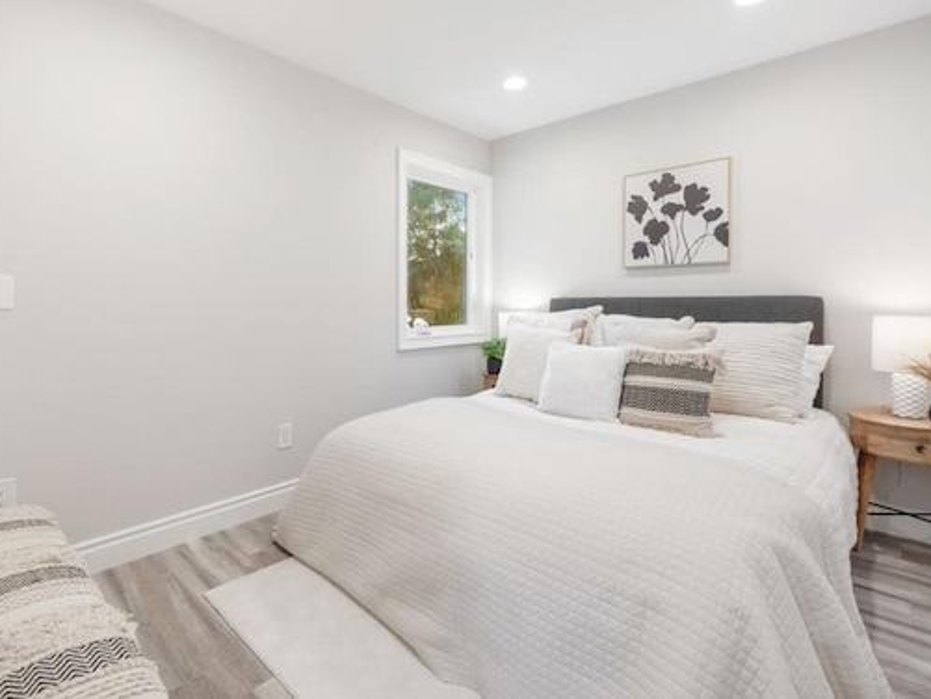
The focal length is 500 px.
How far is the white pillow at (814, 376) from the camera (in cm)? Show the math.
Edges: (821, 344), (800, 415)
Real size ≈ 35.8 cm
Apparent size = √((821 − 800)² + (415 − 344)²) = 74 px
Distance from the camera = focal length × real size / apparent size = 500 × 35.8 / 74 = 241.9 cm
